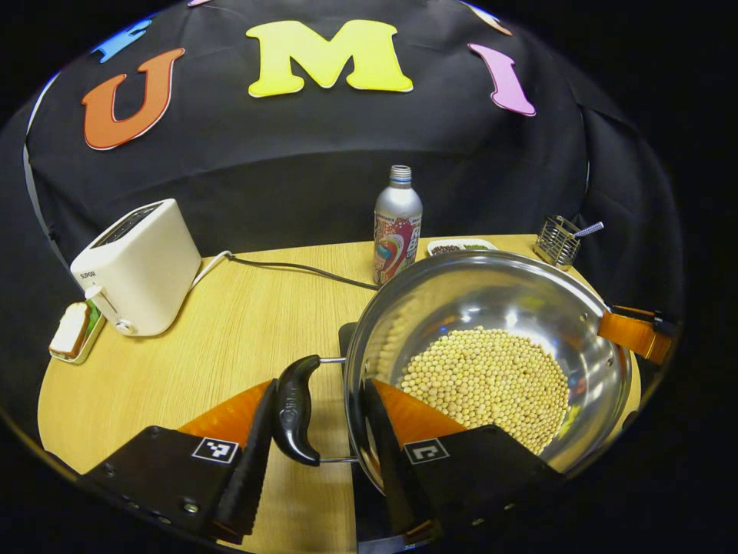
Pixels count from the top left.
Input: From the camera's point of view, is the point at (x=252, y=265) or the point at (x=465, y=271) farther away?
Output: When the point at (x=465, y=271) and the point at (x=252, y=265) are compared by camera distance, the farther is the point at (x=252, y=265).
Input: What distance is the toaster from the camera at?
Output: The toaster lies at roughly 8.1 in from the camera.
